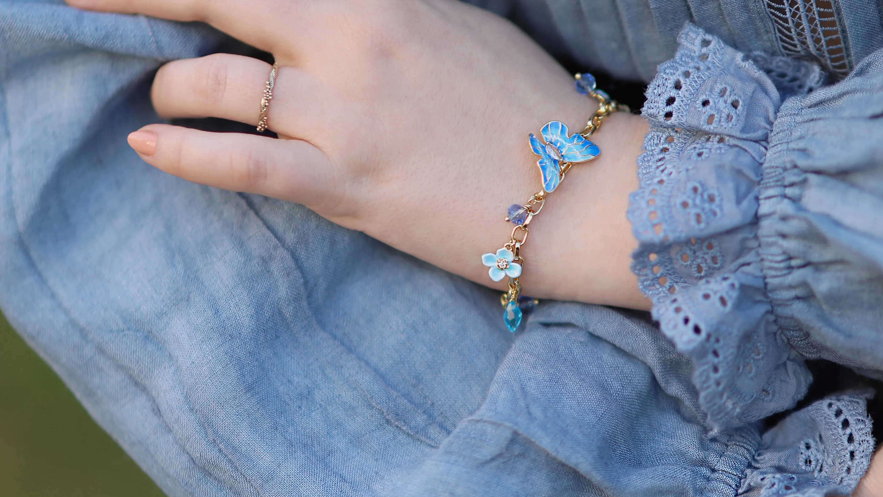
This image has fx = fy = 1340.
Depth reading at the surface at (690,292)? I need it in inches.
about 13.4 inches
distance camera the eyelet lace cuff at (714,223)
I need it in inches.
about 13.4 inches
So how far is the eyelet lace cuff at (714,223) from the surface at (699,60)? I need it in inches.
about 2.0 inches
